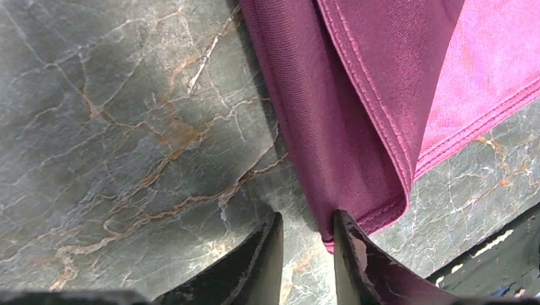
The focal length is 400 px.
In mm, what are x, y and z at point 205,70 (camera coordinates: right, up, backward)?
(-18, 23, -117)

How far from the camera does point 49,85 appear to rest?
0.329 feet

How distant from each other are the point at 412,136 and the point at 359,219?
1.61 inches

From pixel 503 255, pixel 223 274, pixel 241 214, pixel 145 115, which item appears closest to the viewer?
pixel 223 274

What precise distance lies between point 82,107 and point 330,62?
0.07 m

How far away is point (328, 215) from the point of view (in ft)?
0.50

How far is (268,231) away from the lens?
120 mm

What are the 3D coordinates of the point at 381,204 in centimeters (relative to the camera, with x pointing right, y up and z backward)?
(4.7, -2.2, -16.4)

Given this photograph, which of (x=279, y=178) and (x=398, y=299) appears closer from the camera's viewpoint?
(x=398, y=299)

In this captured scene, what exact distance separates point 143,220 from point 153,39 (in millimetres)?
53

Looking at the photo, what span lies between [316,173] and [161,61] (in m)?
0.06

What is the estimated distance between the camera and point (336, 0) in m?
0.12

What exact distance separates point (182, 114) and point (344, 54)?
0.06 metres

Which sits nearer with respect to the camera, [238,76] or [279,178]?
[238,76]

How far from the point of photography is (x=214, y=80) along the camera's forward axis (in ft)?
0.39

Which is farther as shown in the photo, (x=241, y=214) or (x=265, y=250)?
(x=241, y=214)

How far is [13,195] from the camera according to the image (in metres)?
0.10

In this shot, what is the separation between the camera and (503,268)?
283mm

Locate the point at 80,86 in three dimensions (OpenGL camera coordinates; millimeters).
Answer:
(-46, 16, -104)

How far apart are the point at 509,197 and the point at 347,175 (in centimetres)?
16.0

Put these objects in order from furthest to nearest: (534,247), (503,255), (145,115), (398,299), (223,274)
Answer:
(534,247) → (503,255) → (145,115) → (223,274) → (398,299)

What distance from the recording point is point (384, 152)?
15.5 cm

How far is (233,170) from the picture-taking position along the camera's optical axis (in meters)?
0.13
